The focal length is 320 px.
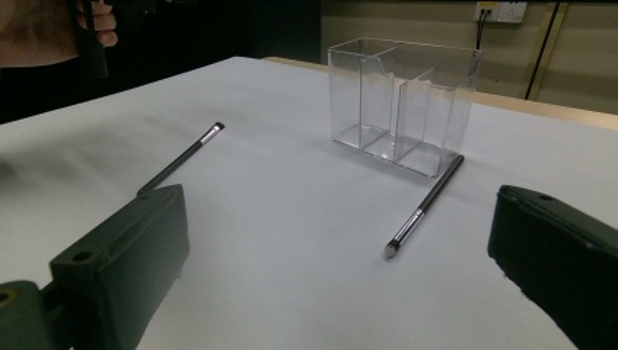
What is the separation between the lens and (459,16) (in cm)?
130.1

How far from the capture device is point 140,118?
0.45m

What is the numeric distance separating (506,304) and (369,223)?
100mm

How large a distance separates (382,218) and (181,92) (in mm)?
433

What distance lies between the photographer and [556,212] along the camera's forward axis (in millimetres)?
69

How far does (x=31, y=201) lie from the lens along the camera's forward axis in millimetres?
302

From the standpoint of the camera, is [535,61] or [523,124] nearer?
[523,124]

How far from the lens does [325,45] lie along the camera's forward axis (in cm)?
176.8

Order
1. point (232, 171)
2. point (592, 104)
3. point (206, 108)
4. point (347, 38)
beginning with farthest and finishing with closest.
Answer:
point (347, 38) > point (592, 104) > point (206, 108) > point (232, 171)

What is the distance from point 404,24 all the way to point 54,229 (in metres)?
1.54

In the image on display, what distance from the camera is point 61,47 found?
1.030 ft

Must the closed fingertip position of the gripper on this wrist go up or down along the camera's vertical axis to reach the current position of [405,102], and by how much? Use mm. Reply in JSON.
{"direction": "up", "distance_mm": 67}

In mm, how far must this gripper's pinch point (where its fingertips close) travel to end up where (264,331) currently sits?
112

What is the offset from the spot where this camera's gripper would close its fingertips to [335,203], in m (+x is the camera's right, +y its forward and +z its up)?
(0.015, 0.157, -0.018)

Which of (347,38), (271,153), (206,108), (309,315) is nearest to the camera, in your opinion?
(309,315)

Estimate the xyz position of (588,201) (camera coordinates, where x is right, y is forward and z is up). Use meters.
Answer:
(0.219, 0.246, -0.022)

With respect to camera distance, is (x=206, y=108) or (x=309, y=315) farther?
(x=206, y=108)

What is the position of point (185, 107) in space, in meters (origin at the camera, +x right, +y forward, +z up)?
(-0.186, 0.480, 0.101)

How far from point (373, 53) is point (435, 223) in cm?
18.9

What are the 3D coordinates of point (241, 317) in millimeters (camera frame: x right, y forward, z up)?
(-40, 189, -86)

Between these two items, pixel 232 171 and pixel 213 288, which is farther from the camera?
pixel 232 171

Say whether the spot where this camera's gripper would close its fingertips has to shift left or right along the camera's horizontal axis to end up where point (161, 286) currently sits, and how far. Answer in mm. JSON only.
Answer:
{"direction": "left", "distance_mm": 43}

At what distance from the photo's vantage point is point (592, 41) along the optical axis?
108.8 centimetres

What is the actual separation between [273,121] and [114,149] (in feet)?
0.64

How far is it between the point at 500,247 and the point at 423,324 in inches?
4.52

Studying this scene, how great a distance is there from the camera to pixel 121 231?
0.209 ft

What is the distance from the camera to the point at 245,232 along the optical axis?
24.8cm
